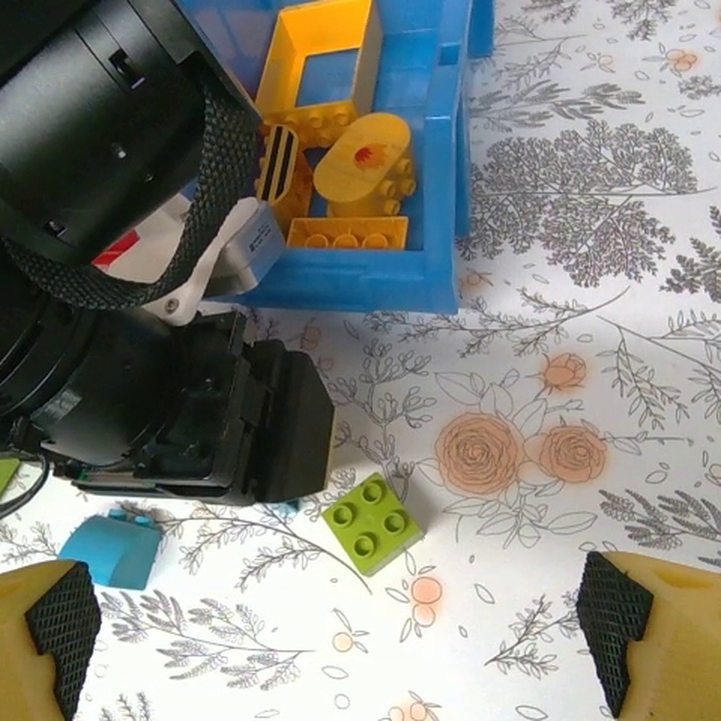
Prompt: For the blue curved lego at [116, 549] and the blue container at [446, 181], which is farther from the gripper's fingertips?
Response: The blue curved lego

Prompt: Which way does the blue container at [446, 181] have to go in the picture to reach the green lego at [373, 523]? Up or down?
Response: Down

Prompt: Imagine someone sliding the blue curved lego at [116, 549] over to the green lego at [373, 523]. Right or left, in the image?
Response: Right

Prompt: Moving 10 inches along the pointing direction, do the gripper's fingertips undershoot the green lego at [373, 523]? Write 1 for yes and 0 for no.
Response: 0

